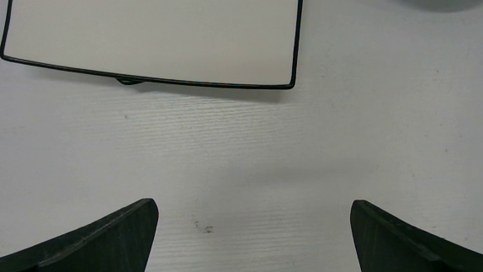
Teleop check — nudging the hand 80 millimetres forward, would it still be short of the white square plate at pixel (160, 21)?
yep
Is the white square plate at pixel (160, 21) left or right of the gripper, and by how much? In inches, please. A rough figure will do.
left: 3
